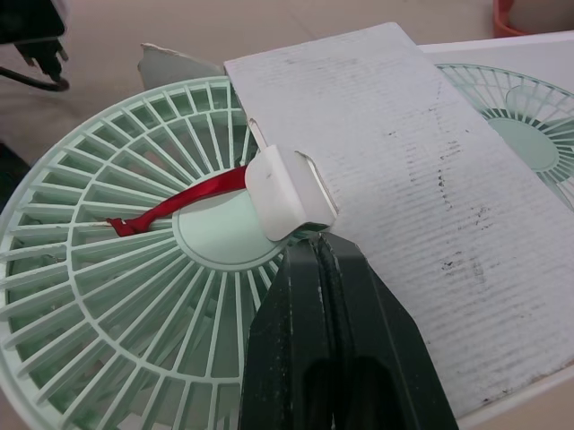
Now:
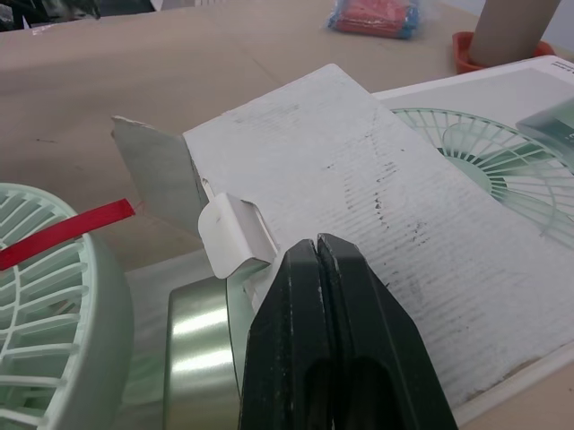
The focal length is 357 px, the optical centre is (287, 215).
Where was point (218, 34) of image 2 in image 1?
out of view
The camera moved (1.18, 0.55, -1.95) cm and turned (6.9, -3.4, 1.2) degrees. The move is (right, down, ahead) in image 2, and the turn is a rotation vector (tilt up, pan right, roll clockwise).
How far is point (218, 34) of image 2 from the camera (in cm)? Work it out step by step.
In image 1: out of view, so can't triangulate
Depth ≈ 46.4 cm
